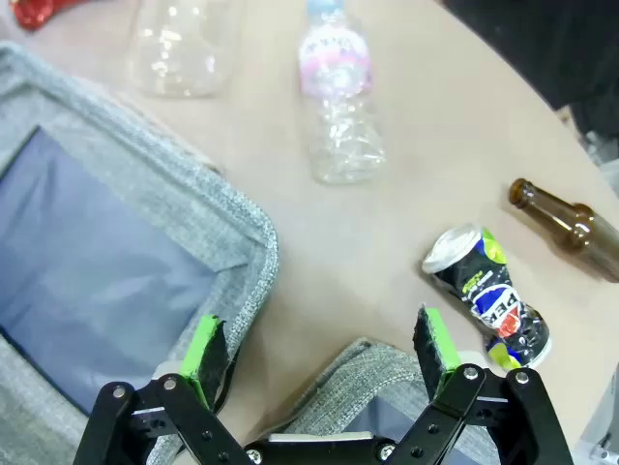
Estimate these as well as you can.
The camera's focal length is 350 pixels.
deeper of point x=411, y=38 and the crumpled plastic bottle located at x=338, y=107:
point x=411, y=38
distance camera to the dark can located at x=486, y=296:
23.7 centimetres
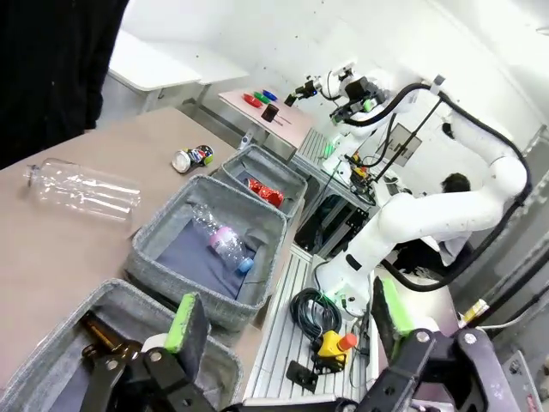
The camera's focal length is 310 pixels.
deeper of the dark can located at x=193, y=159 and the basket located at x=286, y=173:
the basket
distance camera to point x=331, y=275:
93.8 centimetres
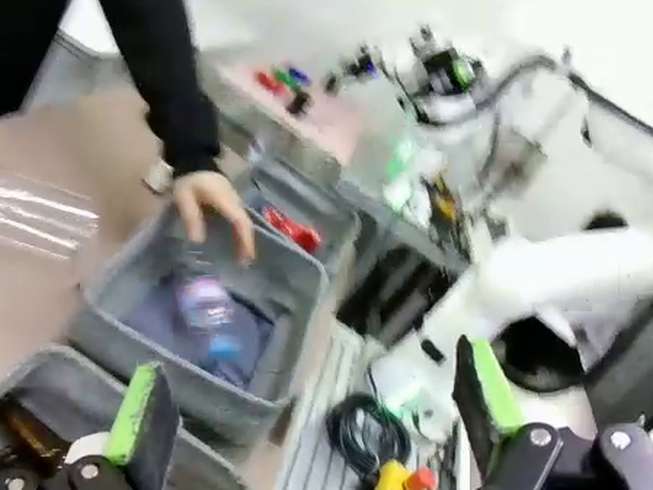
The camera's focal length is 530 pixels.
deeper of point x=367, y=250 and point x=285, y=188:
point x=367, y=250
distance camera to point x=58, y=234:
59.2 centimetres
